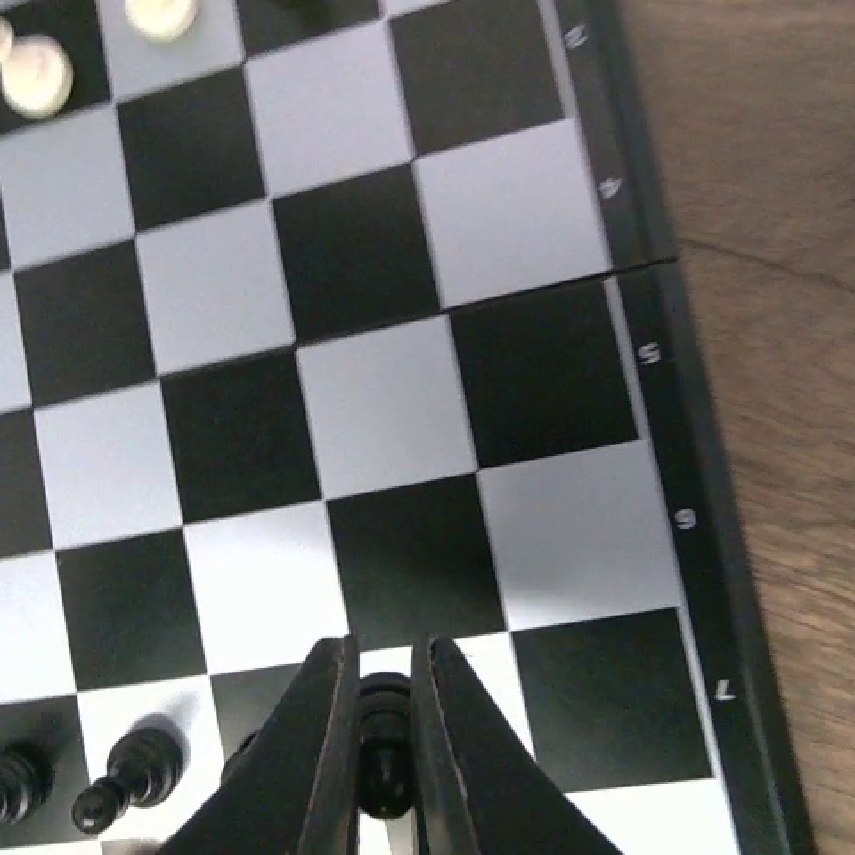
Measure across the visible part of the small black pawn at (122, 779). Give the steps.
True size ≈ 1.2 cm
Endpoints: (107, 765), (149, 806)
Size in pixels = √((149 - 107)² + (806 - 765)²) = 59 px
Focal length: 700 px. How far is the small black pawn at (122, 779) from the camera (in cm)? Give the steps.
Depth = focal length × true size / size in pixels = 700 × 1.2 / 59 = 14.2 cm
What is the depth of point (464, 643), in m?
0.136
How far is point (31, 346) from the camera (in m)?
0.157
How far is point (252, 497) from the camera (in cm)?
14.6
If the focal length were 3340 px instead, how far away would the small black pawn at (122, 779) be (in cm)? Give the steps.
Depth = focal length × true size / size in pixels = 3340 × 1.2 / 59 = 67.9 cm
